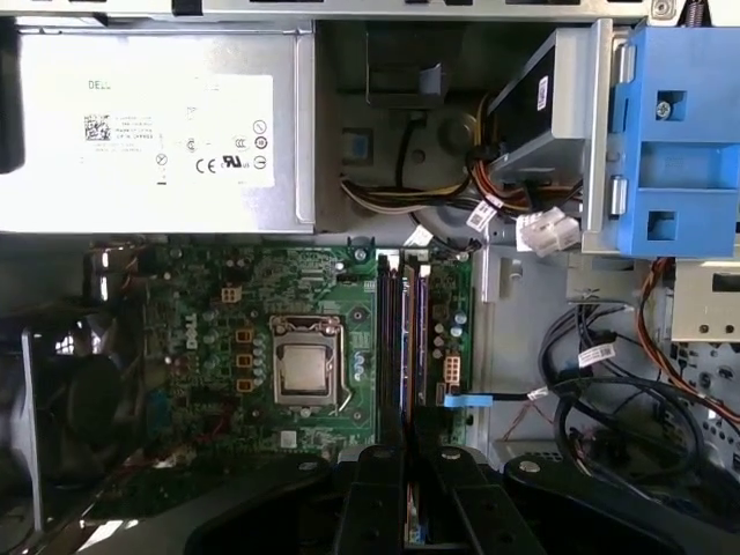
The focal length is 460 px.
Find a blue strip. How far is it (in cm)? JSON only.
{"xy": [453, 401], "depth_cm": 31.4}
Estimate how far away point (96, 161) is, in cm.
17.9
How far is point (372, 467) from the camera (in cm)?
10.7
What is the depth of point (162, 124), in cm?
17.8
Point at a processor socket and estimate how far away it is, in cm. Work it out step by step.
Position in the image: (306, 341)
Edges: (306, 316), (308, 406)
Apparent size = √((308 - 306)² + (406 - 316)²) = 90 px
Real size ≈ 6.6 cm
Distance from the camera = focal length × real size / apparent size = 460 × 6.6 / 90 = 33.7 cm
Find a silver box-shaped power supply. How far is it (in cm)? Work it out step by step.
Position in the image: (160, 130)
Edges: (170, 231), (171, 26)
Apparent size = √((171 - 170)² + (231 - 26)²) = 205 px
Real size ≈ 7.8 cm
Distance from the camera = focal length × real size / apparent size = 460 × 7.8 / 205 = 17.5 cm
